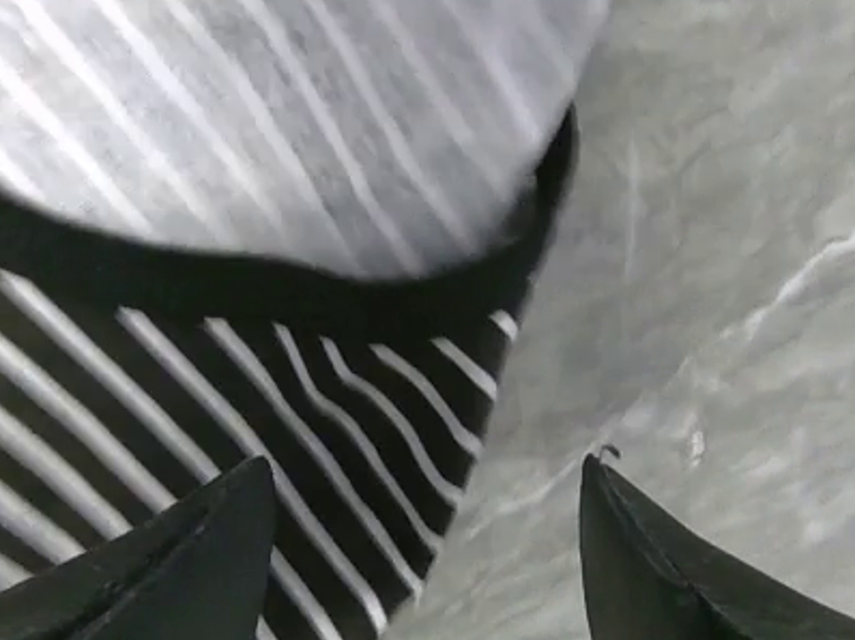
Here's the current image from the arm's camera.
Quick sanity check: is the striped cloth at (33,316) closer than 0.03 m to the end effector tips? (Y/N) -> N
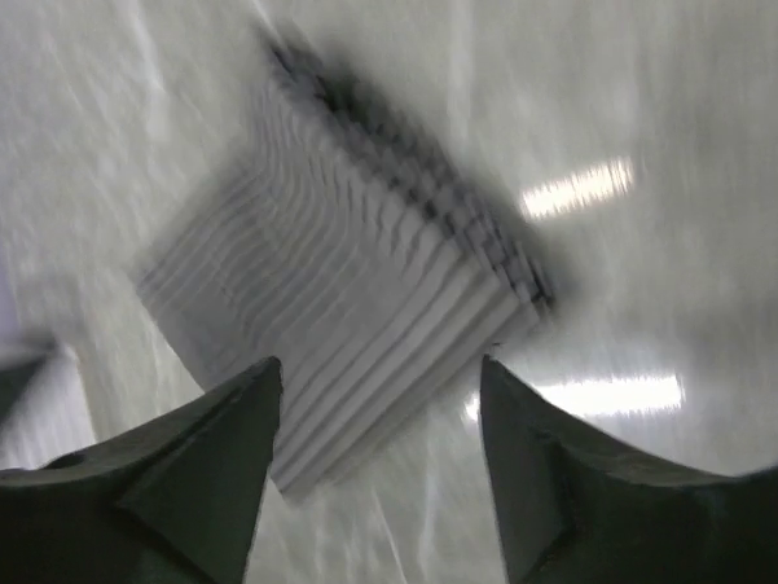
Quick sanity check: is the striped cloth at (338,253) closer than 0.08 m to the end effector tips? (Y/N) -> N
